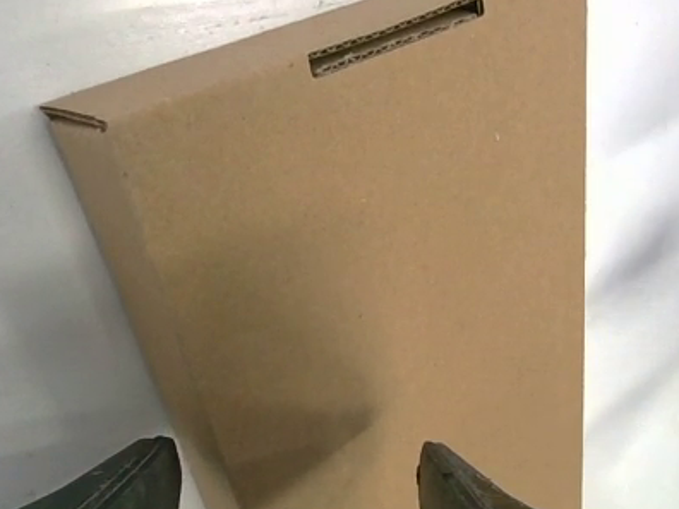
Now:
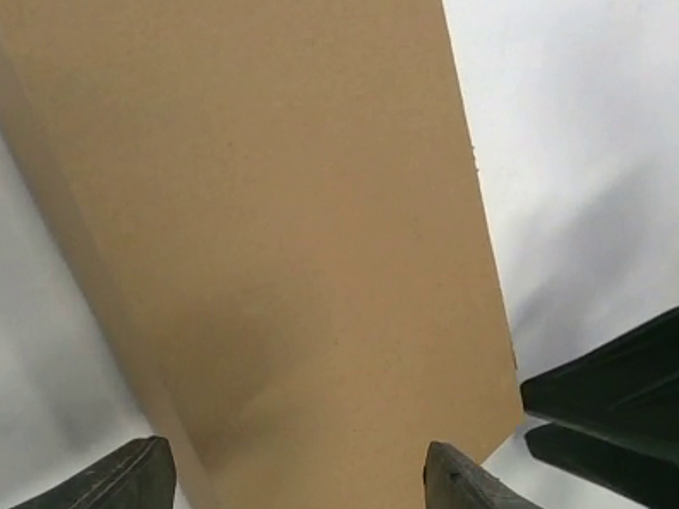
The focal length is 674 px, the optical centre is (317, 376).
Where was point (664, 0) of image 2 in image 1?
out of view
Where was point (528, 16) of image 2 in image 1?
[647, 96]
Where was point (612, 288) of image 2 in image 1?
[670, 362]
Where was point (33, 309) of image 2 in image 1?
hidden
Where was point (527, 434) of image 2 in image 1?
out of view
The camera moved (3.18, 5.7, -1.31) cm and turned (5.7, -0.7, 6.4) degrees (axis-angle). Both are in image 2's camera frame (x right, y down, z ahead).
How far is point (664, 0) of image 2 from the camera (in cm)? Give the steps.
Match in image 1: out of view, so can't triangulate
Estimated depth ≈ 36.9 cm
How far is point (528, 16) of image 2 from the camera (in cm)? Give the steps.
Match in image 1: (647, 96)
Lens distortion: small
With the camera's turn undone = (647, 96) rotated by (-5.7, 0.7, -6.4) degrees = (616, 136)
Disparity in y = 136 - 16 = 120 px
Pixels from centre = 136 - 376 = -240 px
Depth = (focal length × move down - pixels from centre × move ahead) / disparity = (674 × 5.7 - (-240) × (-1.31)) / 120 = (3841.8 - 314.4) / 120 = 3527.4 / 120 = 29.4 cm
